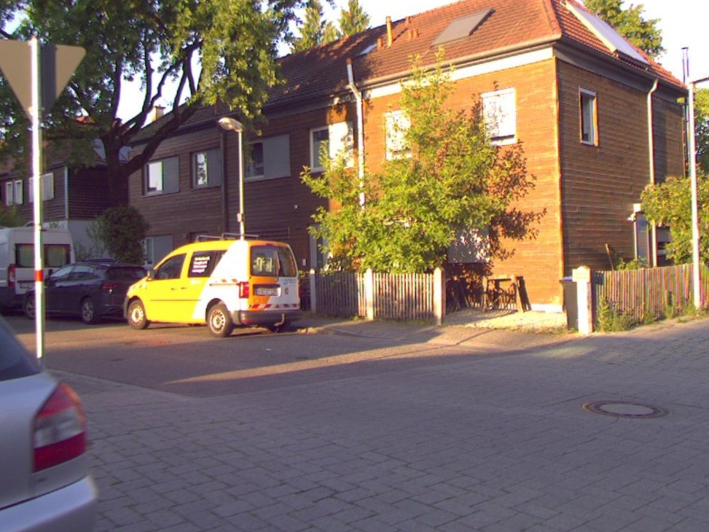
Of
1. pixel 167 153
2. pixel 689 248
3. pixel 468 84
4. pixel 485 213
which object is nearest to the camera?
pixel 485 213

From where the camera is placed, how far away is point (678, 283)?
1474 cm

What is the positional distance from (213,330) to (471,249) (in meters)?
7.55

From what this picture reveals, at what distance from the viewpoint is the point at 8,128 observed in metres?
20.5

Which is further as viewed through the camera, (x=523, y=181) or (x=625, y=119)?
(x=625, y=119)

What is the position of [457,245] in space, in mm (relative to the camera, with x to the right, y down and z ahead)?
(2629, -518, 18677)

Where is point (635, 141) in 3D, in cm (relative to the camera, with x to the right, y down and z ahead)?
(758, -327, 1991)

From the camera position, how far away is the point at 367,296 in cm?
1555

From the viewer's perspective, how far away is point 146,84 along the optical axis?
24632mm

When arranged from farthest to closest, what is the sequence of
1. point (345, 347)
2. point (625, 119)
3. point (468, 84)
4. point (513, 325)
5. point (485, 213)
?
point (625, 119)
point (468, 84)
point (485, 213)
point (513, 325)
point (345, 347)

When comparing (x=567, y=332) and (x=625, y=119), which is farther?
(x=625, y=119)

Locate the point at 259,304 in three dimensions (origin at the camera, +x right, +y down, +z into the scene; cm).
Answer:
(-177, 69, 1331)

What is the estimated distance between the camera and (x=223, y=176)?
2471 cm

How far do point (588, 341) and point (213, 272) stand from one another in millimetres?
6750

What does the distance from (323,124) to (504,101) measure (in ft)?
20.2

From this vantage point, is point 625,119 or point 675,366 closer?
point 675,366

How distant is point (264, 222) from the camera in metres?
23.6

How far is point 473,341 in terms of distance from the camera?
12077 mm

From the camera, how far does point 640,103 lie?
20.2 m

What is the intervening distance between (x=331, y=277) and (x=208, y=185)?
10.8 meters

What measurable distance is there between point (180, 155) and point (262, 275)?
1457cm

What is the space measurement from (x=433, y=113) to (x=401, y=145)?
1195mm

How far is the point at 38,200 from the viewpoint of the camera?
34473 millimetres
